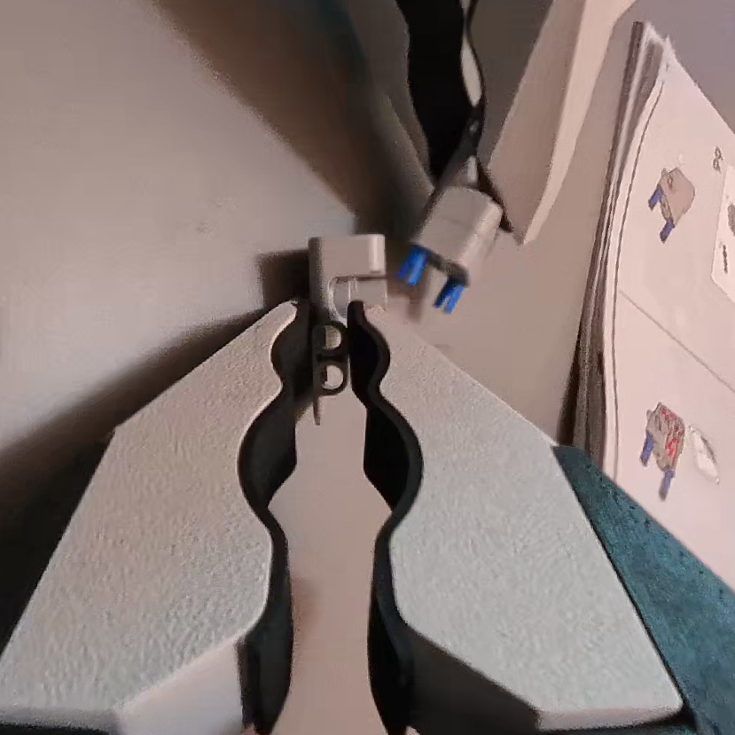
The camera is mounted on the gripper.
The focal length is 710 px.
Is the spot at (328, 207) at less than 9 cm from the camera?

No

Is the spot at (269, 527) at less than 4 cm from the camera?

No

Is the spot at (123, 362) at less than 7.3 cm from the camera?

No

